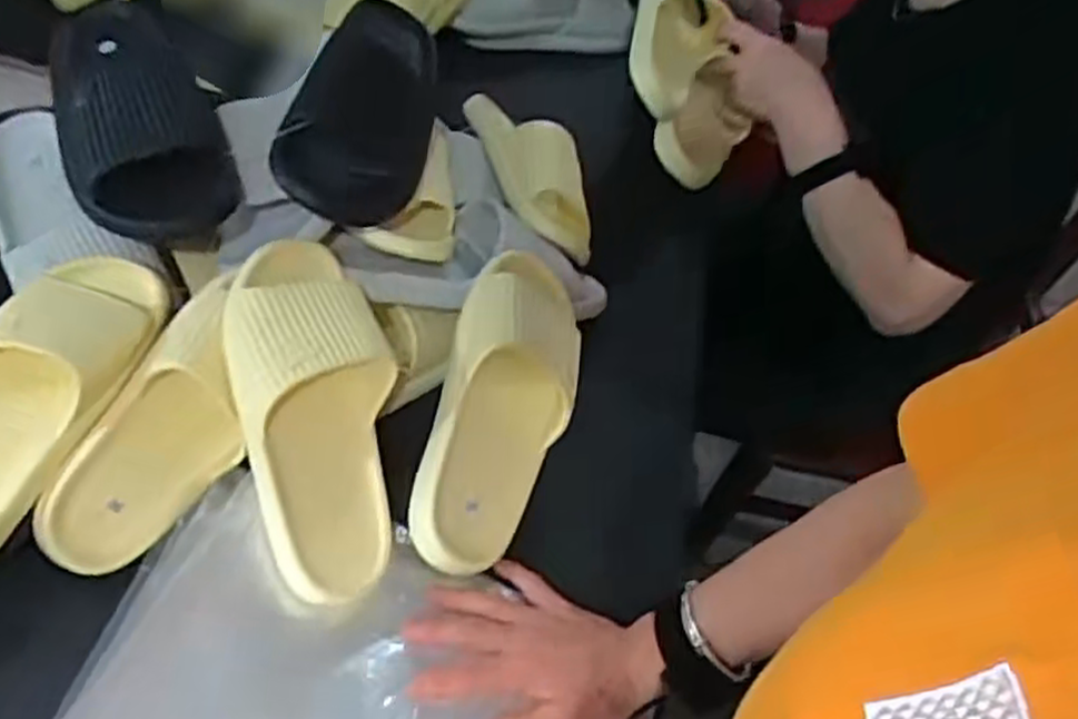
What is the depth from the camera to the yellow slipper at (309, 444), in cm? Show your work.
Opposite edges: (279, 239), (366, 594)
Actual span across the line of sight ≈ 24.8 cm
Apparent span = √((366 - 279)² + (594 - 239)²) = 366 px
Focal length ≈ 870 px
Depth = focal length × actual span / apparent span = 870 × 24.8 / 366 = 59.0 cm
